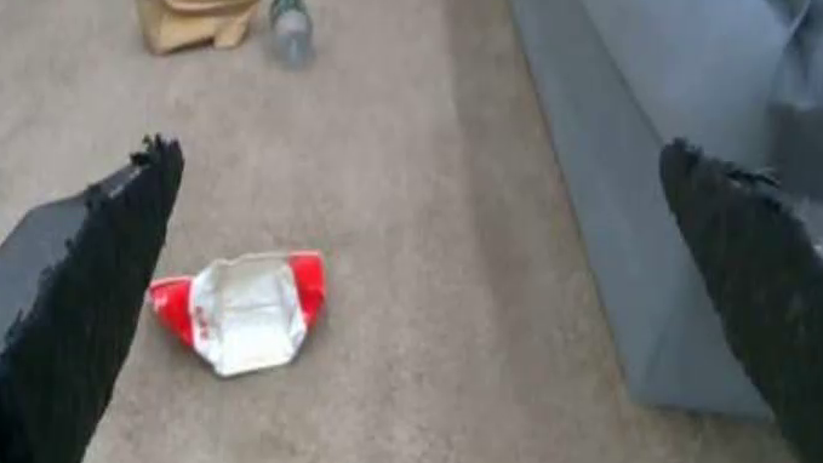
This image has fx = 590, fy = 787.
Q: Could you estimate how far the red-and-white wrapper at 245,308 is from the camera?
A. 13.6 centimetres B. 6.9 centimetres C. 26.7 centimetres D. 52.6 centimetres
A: D.
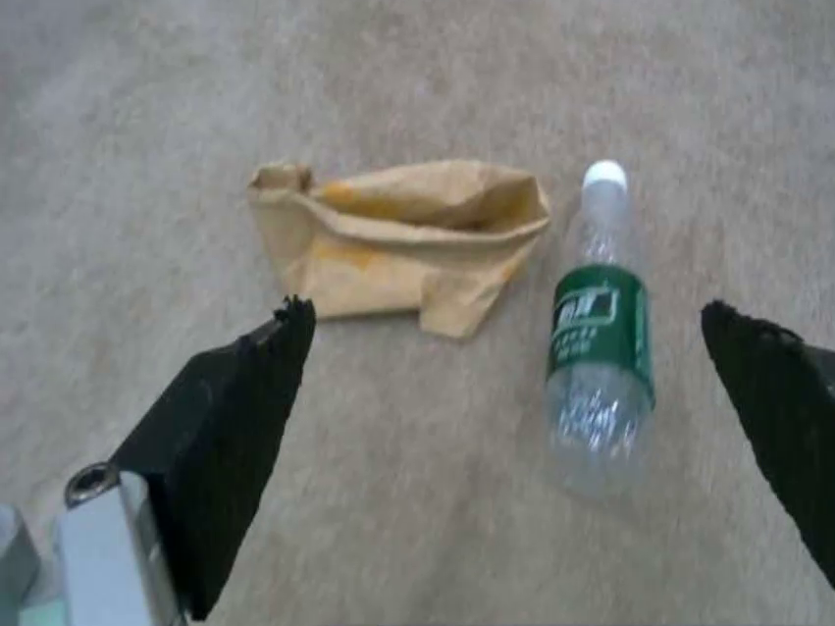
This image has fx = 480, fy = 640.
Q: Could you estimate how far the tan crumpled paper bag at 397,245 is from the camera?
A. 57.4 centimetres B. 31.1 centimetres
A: B.
